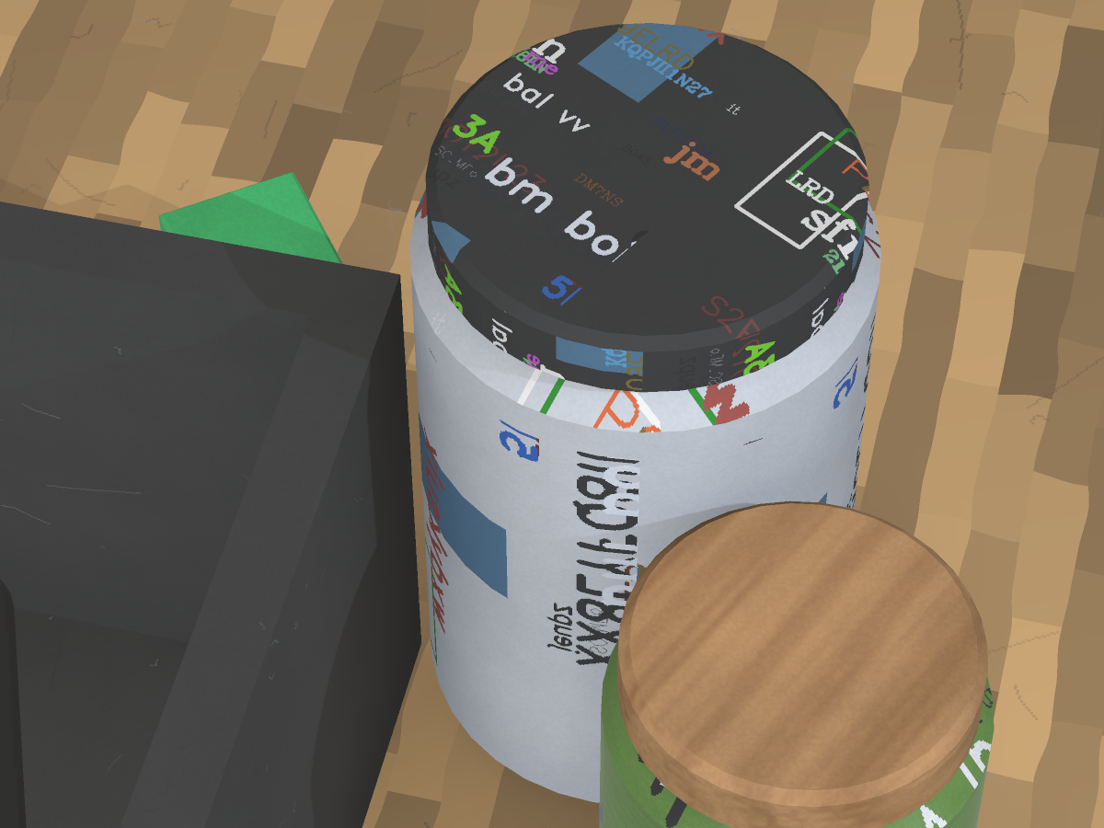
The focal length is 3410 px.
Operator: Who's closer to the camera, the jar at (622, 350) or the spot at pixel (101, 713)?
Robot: the jar at (622, 350)
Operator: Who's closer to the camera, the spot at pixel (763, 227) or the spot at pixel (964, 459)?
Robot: the spot at pixel (763, 227)
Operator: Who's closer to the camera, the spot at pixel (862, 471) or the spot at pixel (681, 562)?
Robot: the spot at pixel (681, 562)
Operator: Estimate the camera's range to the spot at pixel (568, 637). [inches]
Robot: 25.6 in
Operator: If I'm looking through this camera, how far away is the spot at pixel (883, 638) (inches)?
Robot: 23.3 in
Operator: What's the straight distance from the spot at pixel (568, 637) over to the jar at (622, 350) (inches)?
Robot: 3.3 in
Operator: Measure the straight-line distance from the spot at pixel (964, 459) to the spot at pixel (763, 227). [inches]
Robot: 6.7 in
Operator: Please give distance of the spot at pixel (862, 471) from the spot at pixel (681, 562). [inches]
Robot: 6.3 in
